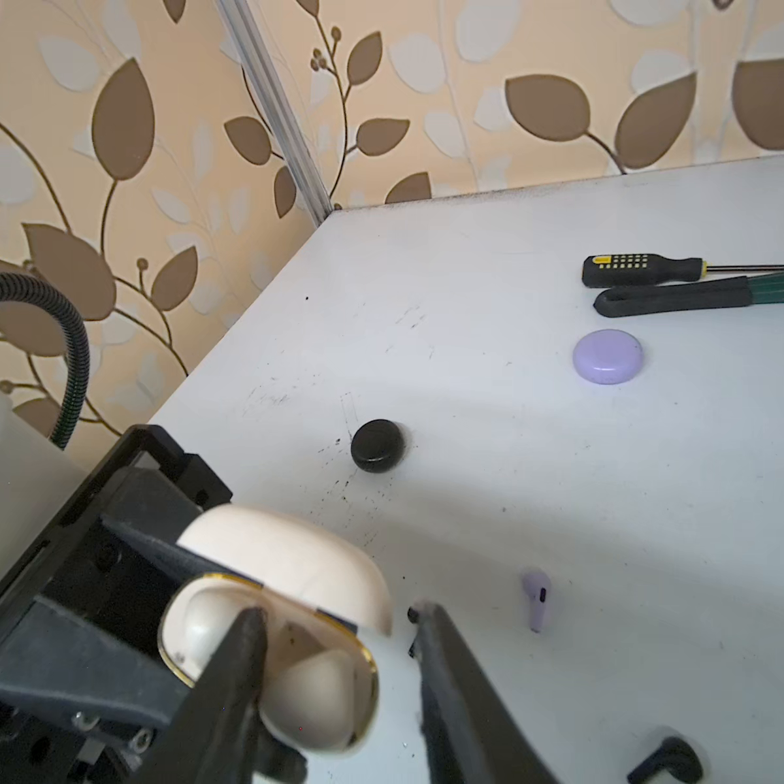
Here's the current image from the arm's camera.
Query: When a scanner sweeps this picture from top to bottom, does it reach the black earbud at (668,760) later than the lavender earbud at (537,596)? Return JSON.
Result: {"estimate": "yes"}
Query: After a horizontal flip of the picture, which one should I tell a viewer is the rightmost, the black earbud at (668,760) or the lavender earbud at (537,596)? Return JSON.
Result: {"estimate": "the lavender earbud"}
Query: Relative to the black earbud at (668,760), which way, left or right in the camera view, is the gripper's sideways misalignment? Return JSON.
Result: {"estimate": "left"}
